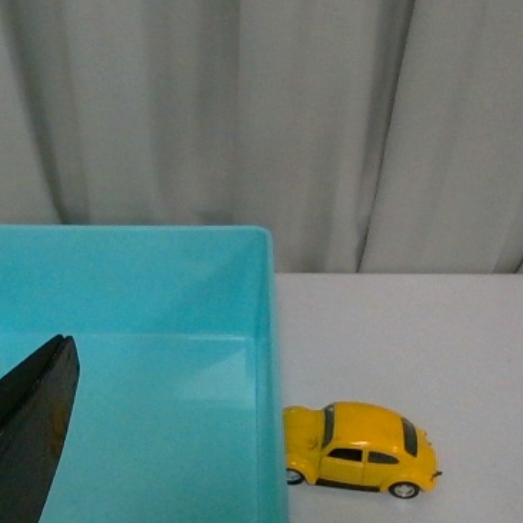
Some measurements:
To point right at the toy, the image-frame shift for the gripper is down.
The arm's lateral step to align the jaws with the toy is 60 millimeters to the right.
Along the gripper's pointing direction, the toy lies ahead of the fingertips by 148 millimeters.
